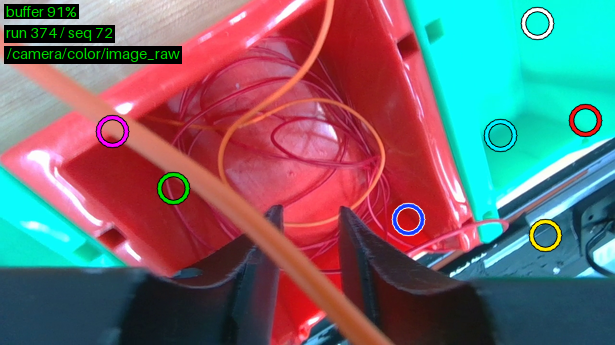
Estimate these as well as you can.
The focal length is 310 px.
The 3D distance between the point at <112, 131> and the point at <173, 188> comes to 3.4 in.
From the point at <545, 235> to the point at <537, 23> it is 8.1 in.
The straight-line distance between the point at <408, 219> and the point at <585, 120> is 5.0 in.
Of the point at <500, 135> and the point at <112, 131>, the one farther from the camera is the point at <500, 135>.
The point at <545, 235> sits 11.8 in from the camera.
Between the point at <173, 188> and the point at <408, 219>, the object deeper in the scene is the point at <408, 219>.
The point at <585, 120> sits 7.6 in from the camera.
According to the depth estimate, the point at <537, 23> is 7.7 in from the camera.
